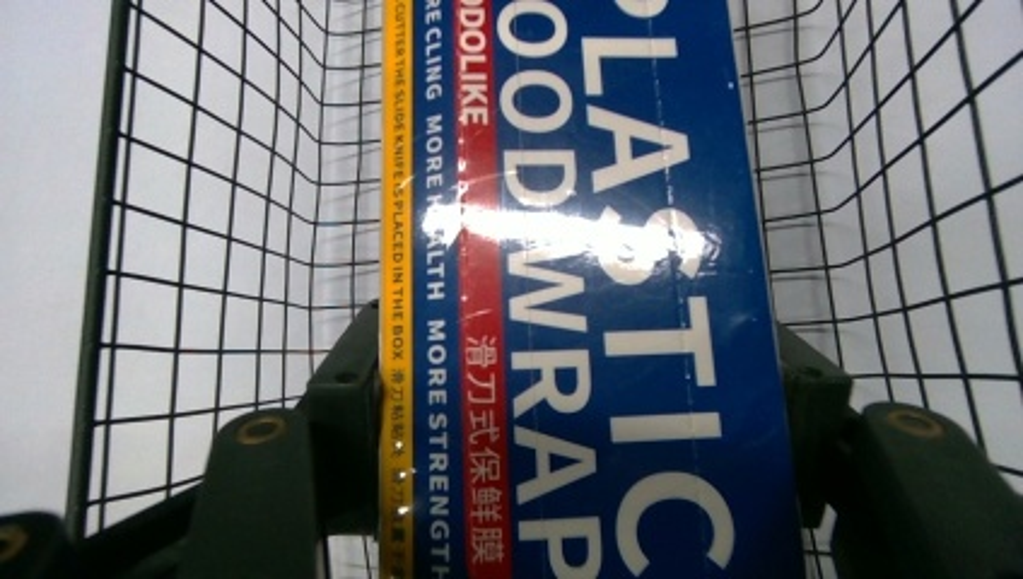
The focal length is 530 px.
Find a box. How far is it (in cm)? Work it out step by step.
Pixel: (587, 461)
Endpoints: (382, 289), (766, 289)
Size in the image = 766 - 382 = 384 px
Physical size ≈ 4.7 cm
Depth = focal length * physical size / size in the image = 530 * 4.7 / 384 = 6.5 cm
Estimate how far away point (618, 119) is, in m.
0.064
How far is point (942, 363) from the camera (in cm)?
11.9
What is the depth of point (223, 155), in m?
0.189
